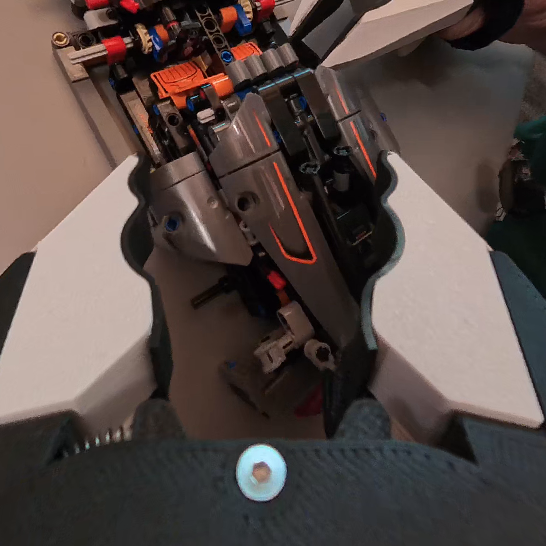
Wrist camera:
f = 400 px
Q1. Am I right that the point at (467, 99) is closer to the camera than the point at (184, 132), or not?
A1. No.

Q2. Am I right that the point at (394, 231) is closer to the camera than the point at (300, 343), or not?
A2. Yes.

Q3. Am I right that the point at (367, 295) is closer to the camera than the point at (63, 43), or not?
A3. Yes.

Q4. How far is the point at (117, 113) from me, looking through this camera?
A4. 17.4 cm.

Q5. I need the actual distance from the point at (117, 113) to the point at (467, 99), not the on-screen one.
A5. 23.3 cm.

